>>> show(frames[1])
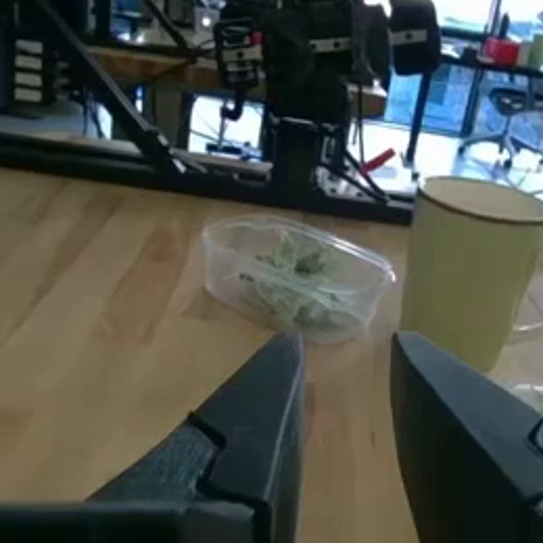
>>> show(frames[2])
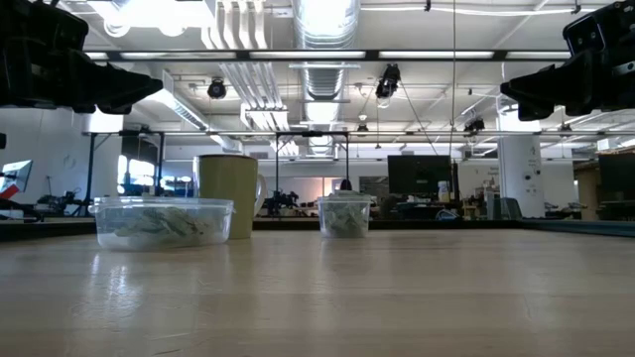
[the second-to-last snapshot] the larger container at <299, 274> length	14 centimetres.
